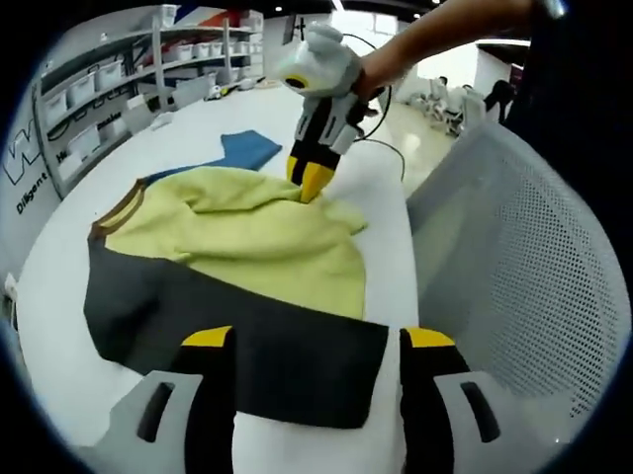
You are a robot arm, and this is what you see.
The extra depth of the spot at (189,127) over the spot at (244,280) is 0.373 metres.
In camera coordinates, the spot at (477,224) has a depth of 0.170 metres.
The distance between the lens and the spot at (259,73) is 3.538 metres.
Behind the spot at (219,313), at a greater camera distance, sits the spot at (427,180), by 0.091 metres.
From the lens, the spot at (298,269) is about 0.193 metres away.
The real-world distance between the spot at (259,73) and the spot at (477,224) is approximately 5.220 metres.
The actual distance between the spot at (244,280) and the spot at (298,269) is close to 0.051 metres.
